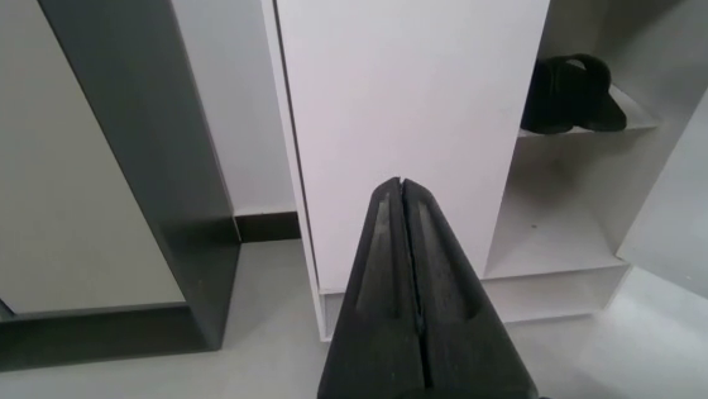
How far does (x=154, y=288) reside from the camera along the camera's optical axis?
0.587m

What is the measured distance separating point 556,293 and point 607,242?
0.127 m

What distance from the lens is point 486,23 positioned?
389 millimetres

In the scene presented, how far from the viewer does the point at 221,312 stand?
0.733m

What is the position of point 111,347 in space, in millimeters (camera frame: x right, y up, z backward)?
(-405, -248, -695)

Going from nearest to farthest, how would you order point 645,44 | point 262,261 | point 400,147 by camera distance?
point 400,147, point 645,44, point 262,261

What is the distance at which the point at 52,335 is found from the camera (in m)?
0.711

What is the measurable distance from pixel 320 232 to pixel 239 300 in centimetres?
33.6

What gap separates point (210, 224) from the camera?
72.7 centimetres

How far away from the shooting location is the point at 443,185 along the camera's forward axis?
0.507 m

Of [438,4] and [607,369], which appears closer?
[438,4]

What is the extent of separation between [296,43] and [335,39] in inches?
1.44

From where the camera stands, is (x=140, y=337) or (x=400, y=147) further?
(x=140, y=337)

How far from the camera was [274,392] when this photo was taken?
2.104ft

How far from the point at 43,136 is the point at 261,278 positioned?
47.7cm

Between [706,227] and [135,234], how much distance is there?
2.446 feet

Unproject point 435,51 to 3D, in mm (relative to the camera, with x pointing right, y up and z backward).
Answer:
(80, 143, -402)

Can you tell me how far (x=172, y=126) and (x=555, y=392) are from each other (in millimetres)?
708

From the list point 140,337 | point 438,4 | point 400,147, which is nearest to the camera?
point 438,4

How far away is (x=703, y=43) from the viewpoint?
47.8cm

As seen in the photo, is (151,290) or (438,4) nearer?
(438,4)

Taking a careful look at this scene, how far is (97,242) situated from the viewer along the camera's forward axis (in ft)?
1.726

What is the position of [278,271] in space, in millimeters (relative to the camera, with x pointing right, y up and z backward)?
(-152, -147, -841)
